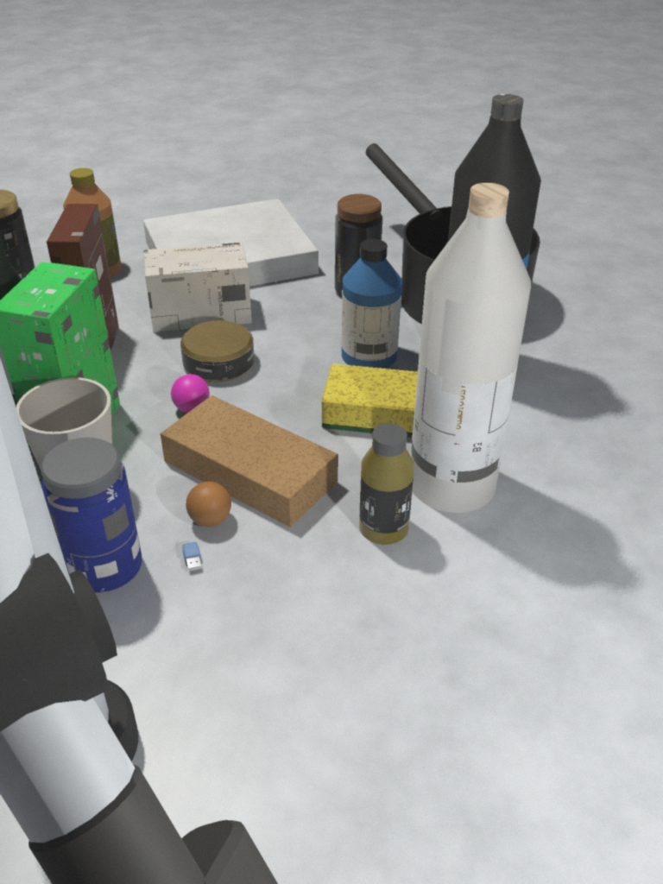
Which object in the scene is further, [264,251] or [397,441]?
[264,251]

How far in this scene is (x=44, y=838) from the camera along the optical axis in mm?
348

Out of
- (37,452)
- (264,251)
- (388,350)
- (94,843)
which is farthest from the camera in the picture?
(264,251)

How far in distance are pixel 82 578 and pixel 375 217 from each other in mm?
671

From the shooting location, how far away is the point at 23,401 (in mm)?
825

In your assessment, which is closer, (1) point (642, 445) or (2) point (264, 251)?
(1) point (642, 445)

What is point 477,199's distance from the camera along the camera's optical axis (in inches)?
27.07

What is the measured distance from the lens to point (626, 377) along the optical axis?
40.74 inches

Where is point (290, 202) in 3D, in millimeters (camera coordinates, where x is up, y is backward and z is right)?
(377, -1391, -65)

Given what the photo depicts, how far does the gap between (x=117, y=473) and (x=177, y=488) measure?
0.548 feet

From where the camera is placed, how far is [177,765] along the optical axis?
25.76 inches

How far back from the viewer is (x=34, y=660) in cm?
33.8

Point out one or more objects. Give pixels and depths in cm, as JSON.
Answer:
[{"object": "bottle", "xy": [371, 309], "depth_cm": 98.7}, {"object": "can", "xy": [217, 350], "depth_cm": 101.0}]

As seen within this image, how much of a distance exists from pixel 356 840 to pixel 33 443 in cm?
44.4

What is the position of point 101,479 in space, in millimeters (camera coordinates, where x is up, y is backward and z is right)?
(-30, -703, -183)

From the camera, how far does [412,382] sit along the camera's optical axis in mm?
959

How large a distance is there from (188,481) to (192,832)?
0.490 m

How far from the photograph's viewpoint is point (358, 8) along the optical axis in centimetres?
227.6
